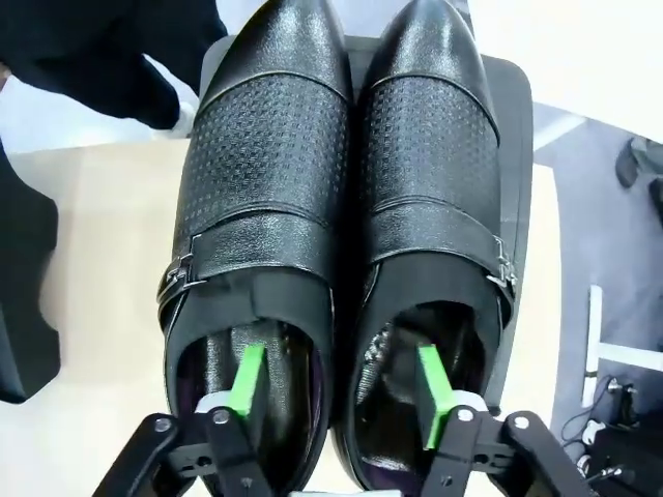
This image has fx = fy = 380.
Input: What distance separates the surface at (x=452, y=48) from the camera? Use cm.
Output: 16.8
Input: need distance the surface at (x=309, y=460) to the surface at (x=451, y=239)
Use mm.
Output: 101
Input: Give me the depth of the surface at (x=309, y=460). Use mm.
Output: 133
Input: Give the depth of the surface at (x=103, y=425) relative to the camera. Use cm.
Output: 28.3
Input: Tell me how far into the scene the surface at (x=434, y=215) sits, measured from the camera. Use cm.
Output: 13.5
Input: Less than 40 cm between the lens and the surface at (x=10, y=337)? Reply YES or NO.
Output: YES
